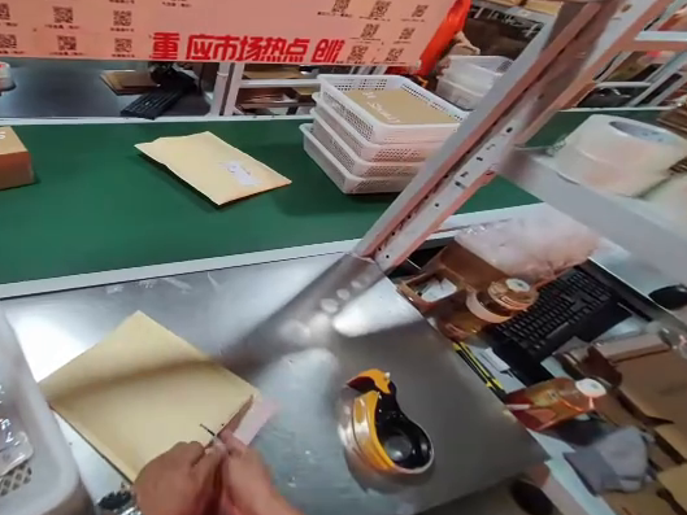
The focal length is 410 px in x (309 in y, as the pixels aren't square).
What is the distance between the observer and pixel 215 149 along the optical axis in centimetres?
116.5

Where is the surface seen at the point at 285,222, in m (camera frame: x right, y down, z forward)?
(-0.152, -0.123, 1.139)

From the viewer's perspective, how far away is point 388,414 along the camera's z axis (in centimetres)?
79.4

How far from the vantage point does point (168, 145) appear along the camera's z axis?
1.116 meters

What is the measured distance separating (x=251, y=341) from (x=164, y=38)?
0.737 metres

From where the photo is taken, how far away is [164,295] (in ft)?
2.797

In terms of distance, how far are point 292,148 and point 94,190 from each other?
2.359ft

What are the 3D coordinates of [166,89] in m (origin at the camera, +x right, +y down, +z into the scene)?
(-0.714, -0.943, 1.513)

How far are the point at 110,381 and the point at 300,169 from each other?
3.312 ft

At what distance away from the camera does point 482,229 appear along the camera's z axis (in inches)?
44.74

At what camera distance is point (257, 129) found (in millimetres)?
1434

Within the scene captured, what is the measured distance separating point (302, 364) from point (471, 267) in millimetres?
547

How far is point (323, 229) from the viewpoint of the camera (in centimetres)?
113.4

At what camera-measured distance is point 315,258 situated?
104.2cm

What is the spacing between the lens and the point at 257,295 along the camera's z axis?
0.926m

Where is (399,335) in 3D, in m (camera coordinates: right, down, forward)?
(0.105, 0.214, 1.019)

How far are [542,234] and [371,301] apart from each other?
489mm

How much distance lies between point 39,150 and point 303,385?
1.138 metres
